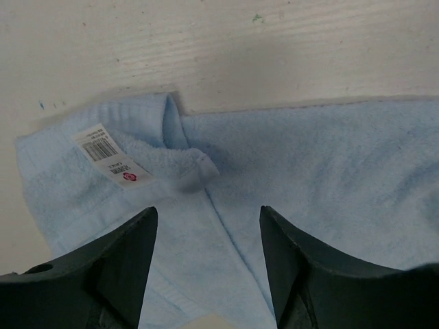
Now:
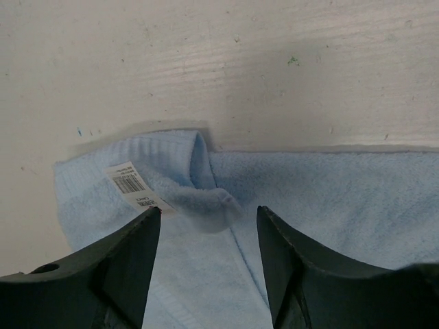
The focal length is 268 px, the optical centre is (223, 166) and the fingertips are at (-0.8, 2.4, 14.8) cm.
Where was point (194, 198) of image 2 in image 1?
[168, 158]
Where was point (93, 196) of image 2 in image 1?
[62, 169]
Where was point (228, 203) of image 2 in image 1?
[203, 162]
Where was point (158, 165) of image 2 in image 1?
[129, 130]
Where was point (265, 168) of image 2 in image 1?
[236, 126]
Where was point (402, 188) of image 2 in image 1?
[363, 136]
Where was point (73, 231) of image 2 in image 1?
[42, 211]
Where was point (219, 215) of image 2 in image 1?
[194, 175]
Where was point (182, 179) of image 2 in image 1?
[155, 141]
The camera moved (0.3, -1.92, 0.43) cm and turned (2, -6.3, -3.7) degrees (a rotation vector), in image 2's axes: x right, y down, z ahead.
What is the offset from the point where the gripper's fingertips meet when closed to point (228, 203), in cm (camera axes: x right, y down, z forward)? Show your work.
Match in image 1: (203, 162)
Lens distortion: small
Without the rotation = (203, 162) rotated by (-2, 6.3, 3.7) degrees = (232, 171)
Disparity in y = 171 - 203 = -32 px
Pixels from centre = 171 - 166 = 5 px
Depth = (focal length · move down - pixels from centre · move ahead) / disparity = (268 · (-1.92) - 5 · 0.43) / (-32) = (-514.56 - 2.15) / (-32) = -516.71 / (-32) = 16.1 cm
Right of the camera = (x - centre x) · depth / focal length = (228 - 223) · 16.1 / 268 = 0.3 cm
Down from the camera = (y - centre y) · depth / focal length = (203 - 166) · 16.1 / 268 = 2.2 cm
Offset = (right, down, depth) - fingertips = (0.3, 2.2, 16.1) - (-0.8, 2.4, 14.8) = (1.1, -0.2, 1.3) cm
Would closing now pinch that exact spot? maybe
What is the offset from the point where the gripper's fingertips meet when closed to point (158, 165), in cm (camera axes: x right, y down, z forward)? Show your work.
Match in image 1: (129, 130)
Lens distortion: small
Without the rotation = (129, 130) rotated by (-2, 6.3, 3.7) degrees = (163, 136)
Disparity in y = 136 - 165 = -29 px
Pixels from centre = 136 - 166 = -30 px
Depth = (focal length · move down - pixels from centre · move ahead) / disparity = (268 · (-1.92) - (-30) · 0.43) / (-29) = (-514.56 - (-12.9)) / (-29) = -501.66 / (-29) = 17.3 cm
Right of the camera = (x - centre x) · depth / focal length = (158 - 223) · 17.3 / 268 = -4.2 cm
Down from the camera = (y - centre y) · depth / focal length = (165 - 166) · 17.3 / 268 = -0.1 cm
Offset = (right, down, depth) - fingertips = (-4.2, -0.1, 17.3) - (-0.8, 2.4, 14.8) = (-3.4, -2.5, 2.5) cm
Would closing now pinch that exact spot? no
